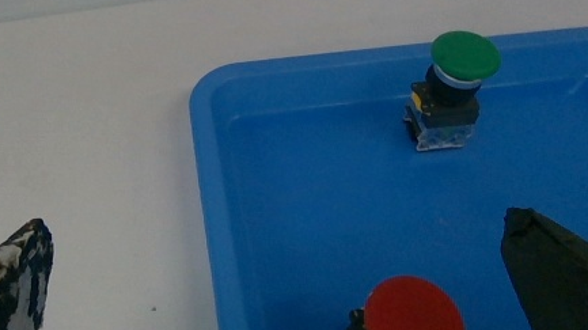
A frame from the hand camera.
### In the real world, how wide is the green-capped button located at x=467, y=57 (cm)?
About 3.8 cm across.

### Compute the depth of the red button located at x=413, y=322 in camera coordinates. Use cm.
It's roughly 20.8 cm from the lens.

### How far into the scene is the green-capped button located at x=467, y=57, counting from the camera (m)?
I'd say 0.307 m.

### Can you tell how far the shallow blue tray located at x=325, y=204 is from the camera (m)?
Approximately 0.329 m.

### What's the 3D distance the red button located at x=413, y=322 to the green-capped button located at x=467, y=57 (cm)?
approx 16.1 cm

